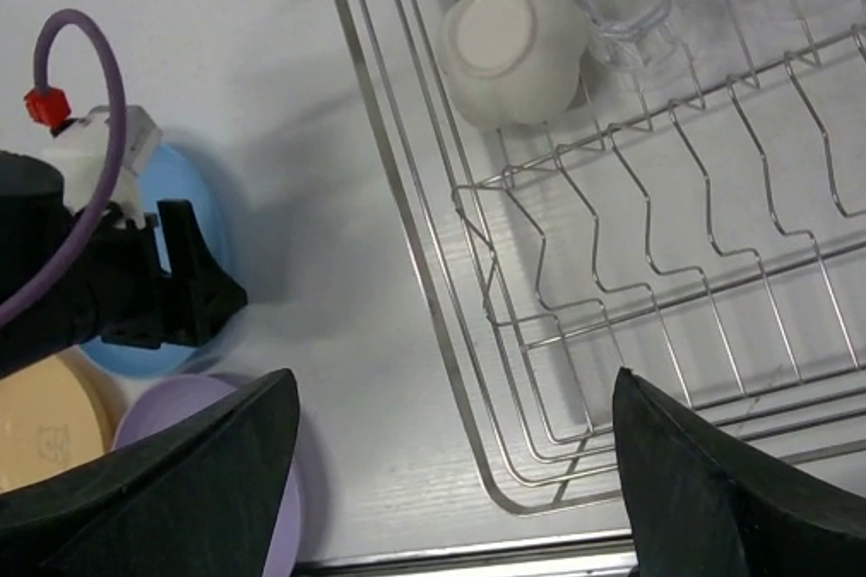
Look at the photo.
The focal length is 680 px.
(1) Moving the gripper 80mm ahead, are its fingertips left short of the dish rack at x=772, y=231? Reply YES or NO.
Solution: YES.
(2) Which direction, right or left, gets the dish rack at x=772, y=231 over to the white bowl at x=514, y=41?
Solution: Left.
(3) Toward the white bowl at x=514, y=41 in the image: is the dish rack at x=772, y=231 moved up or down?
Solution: Up.
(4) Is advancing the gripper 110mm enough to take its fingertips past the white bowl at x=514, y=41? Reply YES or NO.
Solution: NO.
